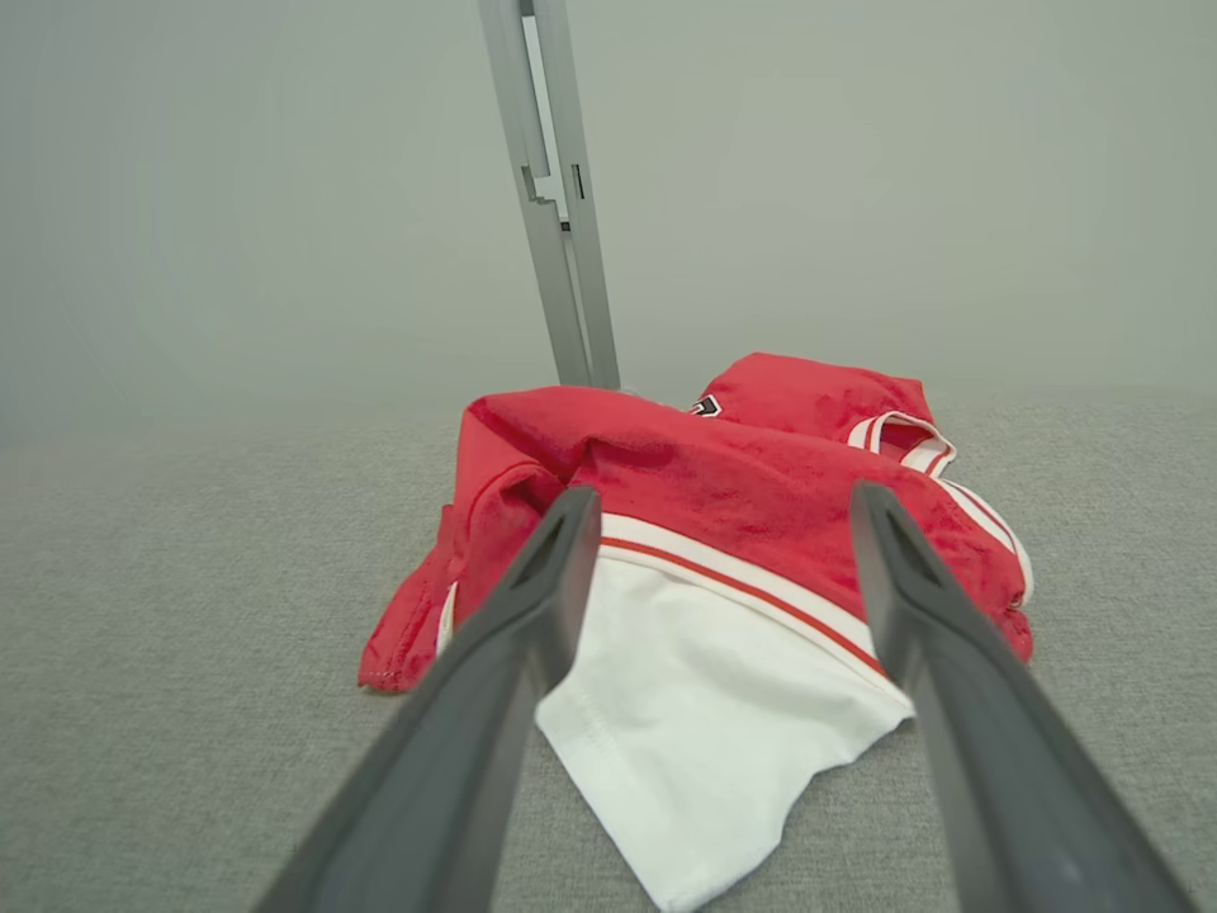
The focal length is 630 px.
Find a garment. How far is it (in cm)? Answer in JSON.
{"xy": [728, 692], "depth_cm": 22.3}
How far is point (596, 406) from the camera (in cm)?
26.6
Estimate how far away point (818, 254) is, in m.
0.685
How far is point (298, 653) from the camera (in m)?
0.261
